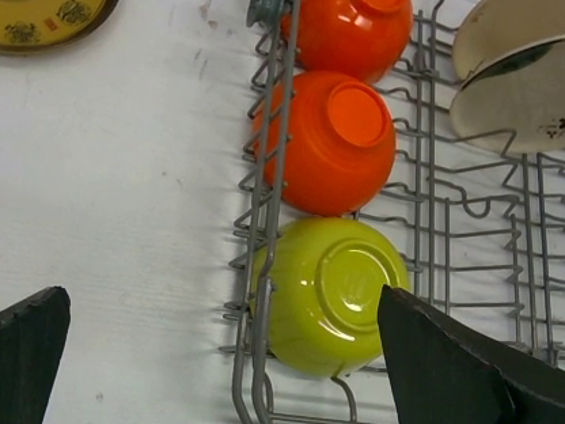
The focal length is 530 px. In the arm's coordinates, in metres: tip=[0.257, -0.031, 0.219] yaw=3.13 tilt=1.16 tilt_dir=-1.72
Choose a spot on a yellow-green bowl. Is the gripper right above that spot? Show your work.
Yellow-green bowl: at (334, 265)
Going straight down, the gripper lands at: (130, 360)
Offset right in the image ~ 0.115 m
Offset up in the image ~ 0.056 m
Image right, in the arm's axes = (cos(yaw), sin(yaw)) = (cos(3.13), sin(3.13)) = (-1.000, 0.012)
Image up, in the arm's axes = (-sin(yaw), cos(yaw)) = (-0.012, -1.000)
Move = offset right * image right + offset up * image up = 0.115 * (-1.000, 0.012) + 0.056 * (-0.012, -1.000) = (-0.116, -0.055) m
Goal = tip + move = (0.257, -0.031) + (-0.116, -0.055) = (0.141, -0.086) m
Distance to move = sqrt((-0.116)**2 + (-0.055)**2) = 0.128 m
Lined up (within 0.02 m)? 0.128 >= 0.02, so no
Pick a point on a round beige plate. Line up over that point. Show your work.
Round beige plate: at (562, 91)
Going straight down, the gripper lands at: (130, 360)
Offset right in the image ~ 0.321 m
Offset up in the image ~ 0.214 m
Image right, in the arm's axes = (cos(yaw), sin(yaw)) = (cos(3.13), sin(3.13)) = (-1.000, 0.012)
Image up, in the arm's axes = (-sin(yaw), cos(yaw)) = (-0.012, -1.000)
Move = offset right * image right + offset up * image up = 0.321 * (-1.000, 0.012) + 0.214 * (-0.012, -1.000) = (-0.324, -0.210) m
Goal = tip + move = (0.257, -0.031) + (-0.324, -0.210) = (-0.067, -0.241) m
Distance to move = sqrt((-0.324)**2 + (-0.210)**2) = 0.386 m
Lined up already (within 0.02 m)? 0.386 >= 0.02, so no
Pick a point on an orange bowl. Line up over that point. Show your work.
Orange bowl: at (340, 154)
Going straight down, the gripper lands at: (130, 360)
Offset right in the image ~ 0.122 m
Offset up in the image ~ 0.133 m
Image right, in the arm's axes = (cos(yaw), sin(yaw)) = (cos(3.13), sin(3.13)) = (-1.000, 0.012)
Image up, in the arm's axes = (-sin(yaw), cos(yaw)) = (-0.012, -1.000)
Move = offset right * image right + offset up * image up = 0.122 * (-1.000, 0.012) + 0.133 * (-0.012, -1.000) = (-0.124, -0.132) m
Goal = tip + move = (0.257, -0.031) + (-0.124, -0.132) = (0.133, -0.163) m
Distance to move = sqrt((-0.124)**2 + (-0.132)**2) = 0.181 m
Lined up already (within 0.02 m)? 0.181 >= 0.02, so no
